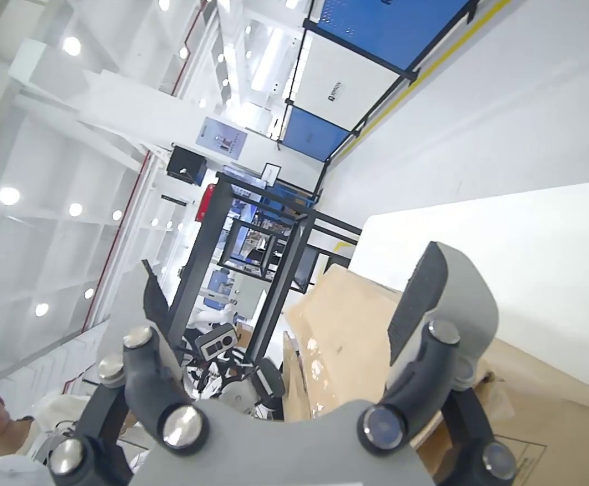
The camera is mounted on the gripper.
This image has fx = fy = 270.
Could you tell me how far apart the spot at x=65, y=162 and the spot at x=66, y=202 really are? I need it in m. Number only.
0.72
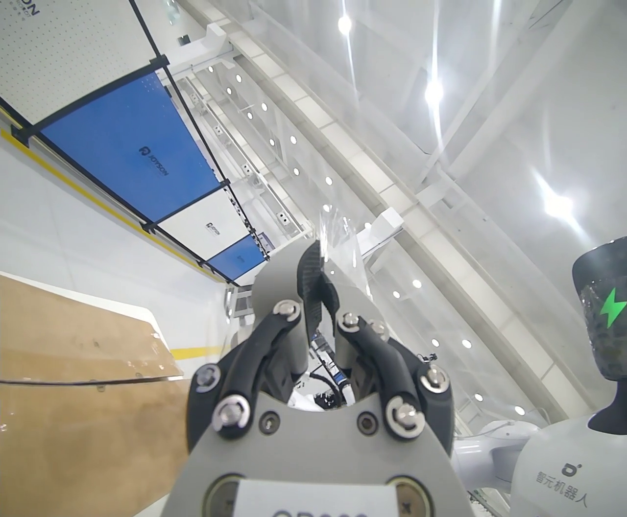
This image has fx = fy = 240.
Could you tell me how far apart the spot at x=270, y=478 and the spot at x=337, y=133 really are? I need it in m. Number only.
5.78
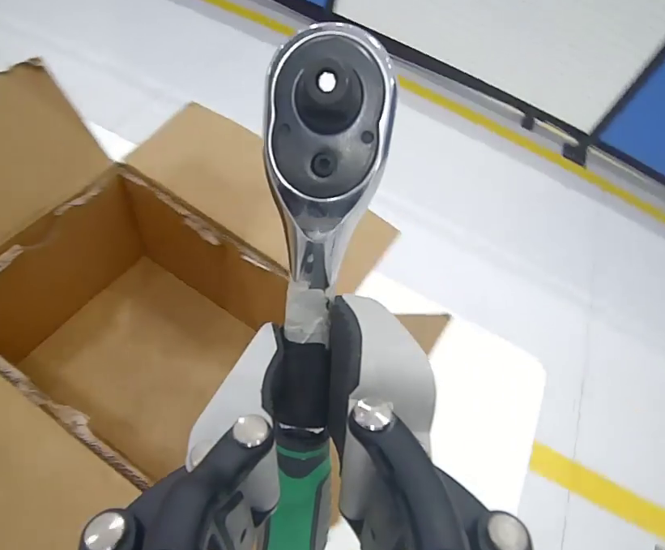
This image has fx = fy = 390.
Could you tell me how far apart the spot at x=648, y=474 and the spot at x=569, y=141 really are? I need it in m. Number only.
1.70
